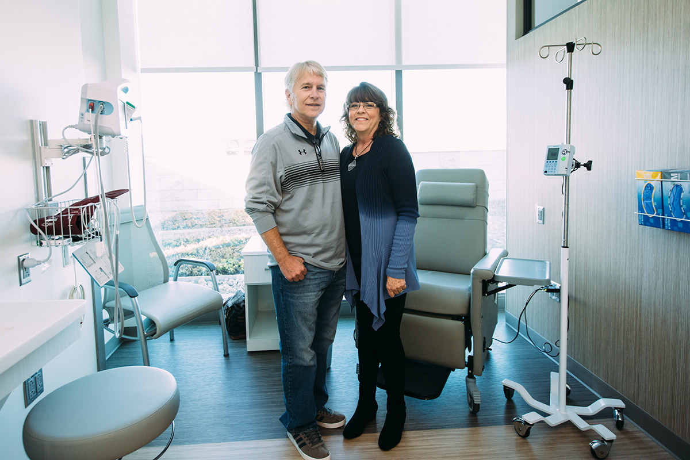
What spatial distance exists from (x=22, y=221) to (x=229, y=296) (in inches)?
80.9

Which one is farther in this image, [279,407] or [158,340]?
[158,340]

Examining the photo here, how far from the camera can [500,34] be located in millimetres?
3373

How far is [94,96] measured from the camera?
163 cm

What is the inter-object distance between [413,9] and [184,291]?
2527 millimetres

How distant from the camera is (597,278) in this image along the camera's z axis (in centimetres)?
226

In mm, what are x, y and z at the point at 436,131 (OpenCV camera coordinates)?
(692, -744, 3473)

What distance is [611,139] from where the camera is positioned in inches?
83.5

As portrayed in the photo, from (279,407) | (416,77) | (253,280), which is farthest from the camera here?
(416,77)

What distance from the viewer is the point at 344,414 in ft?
7.07

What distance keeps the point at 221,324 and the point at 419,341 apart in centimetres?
132

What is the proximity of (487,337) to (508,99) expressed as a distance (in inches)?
67.2

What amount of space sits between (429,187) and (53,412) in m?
2.09

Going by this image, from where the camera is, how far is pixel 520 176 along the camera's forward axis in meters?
2.99

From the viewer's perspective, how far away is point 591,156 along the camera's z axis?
227 centimetres

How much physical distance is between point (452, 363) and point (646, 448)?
0.83 meters

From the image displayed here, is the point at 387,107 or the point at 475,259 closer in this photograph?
the point at 387,107

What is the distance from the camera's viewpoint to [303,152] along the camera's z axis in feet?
5.86

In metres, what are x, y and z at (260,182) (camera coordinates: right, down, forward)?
(-0.31, -0.18, 1.71)

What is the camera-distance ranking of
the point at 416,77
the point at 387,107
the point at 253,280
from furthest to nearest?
the point at 416,77, the point at 253,280, the point at 387,107

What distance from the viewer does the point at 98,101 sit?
1.64 m

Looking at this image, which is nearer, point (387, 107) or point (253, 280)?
point (387, 107)

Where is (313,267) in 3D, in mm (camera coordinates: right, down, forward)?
(-126, 149, 1810)
